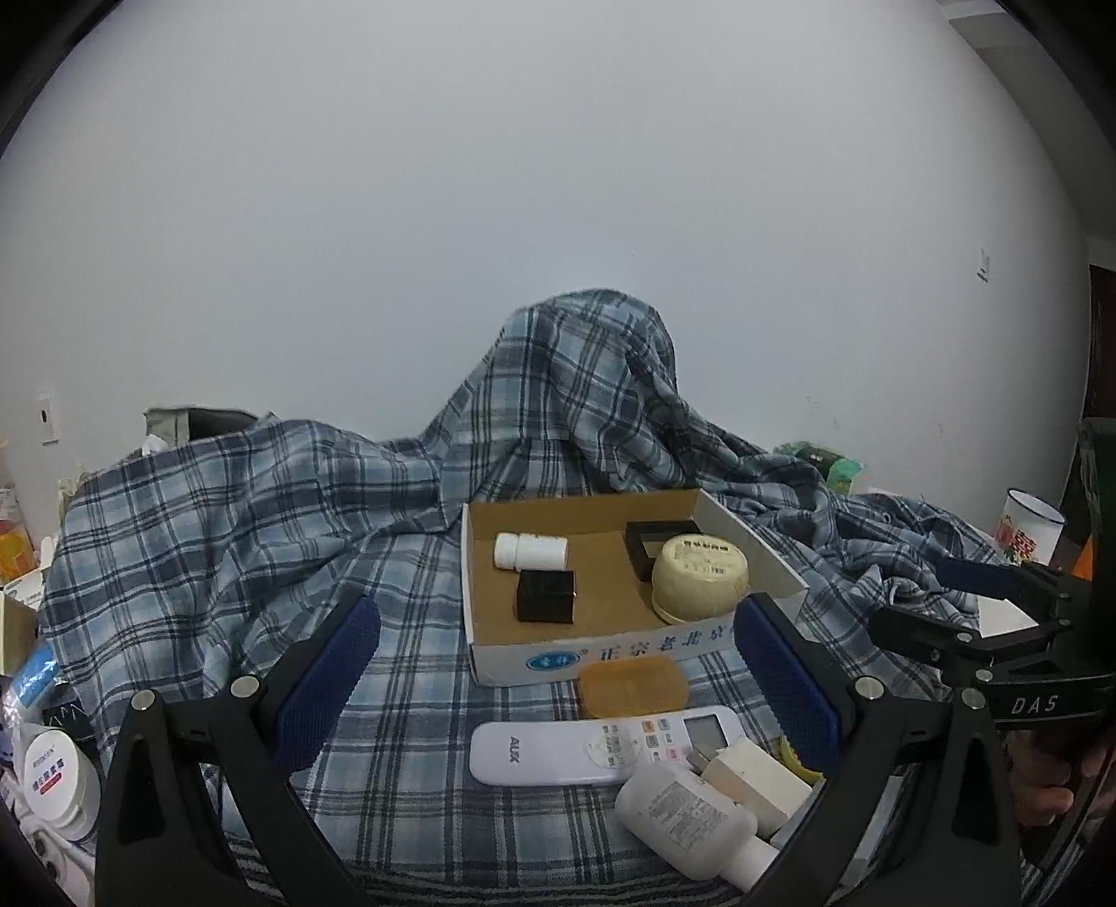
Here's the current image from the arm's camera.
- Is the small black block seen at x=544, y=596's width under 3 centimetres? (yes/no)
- no
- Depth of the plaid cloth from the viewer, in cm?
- 25.5 centimetres
